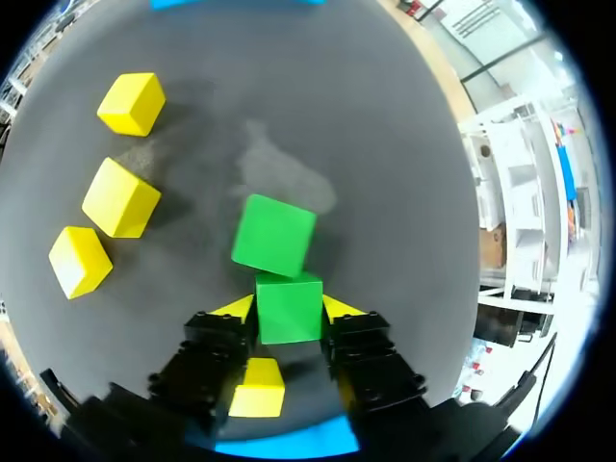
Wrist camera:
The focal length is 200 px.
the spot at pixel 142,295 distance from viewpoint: 3.5 inches
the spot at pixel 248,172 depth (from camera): 4.2 inches
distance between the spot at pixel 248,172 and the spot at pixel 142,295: 3.8 inches
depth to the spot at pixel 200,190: 3.9 inches
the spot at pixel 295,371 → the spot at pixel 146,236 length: 4.8 inches
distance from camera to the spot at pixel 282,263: 3.1 inches
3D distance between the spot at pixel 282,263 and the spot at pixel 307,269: 1.4 inches
